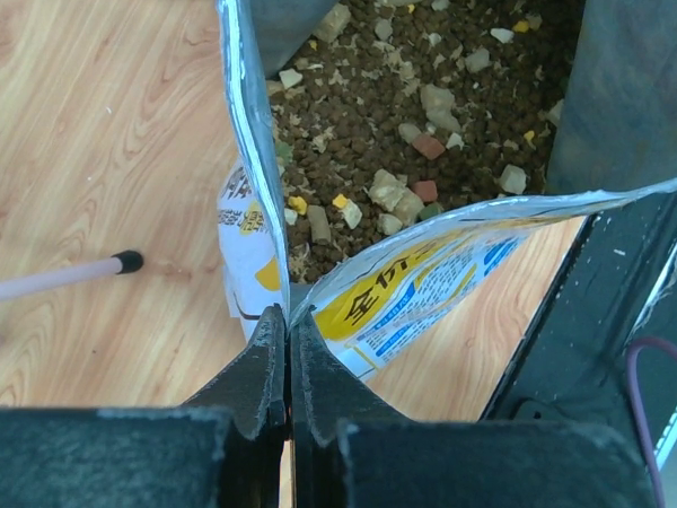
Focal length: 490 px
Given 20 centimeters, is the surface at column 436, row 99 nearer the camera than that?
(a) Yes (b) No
b
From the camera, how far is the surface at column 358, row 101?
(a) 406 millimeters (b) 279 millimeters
a
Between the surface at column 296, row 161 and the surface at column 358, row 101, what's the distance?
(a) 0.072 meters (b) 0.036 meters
a
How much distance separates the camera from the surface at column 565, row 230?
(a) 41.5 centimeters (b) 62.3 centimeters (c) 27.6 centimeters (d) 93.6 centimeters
a
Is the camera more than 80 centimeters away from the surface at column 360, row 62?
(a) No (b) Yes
a
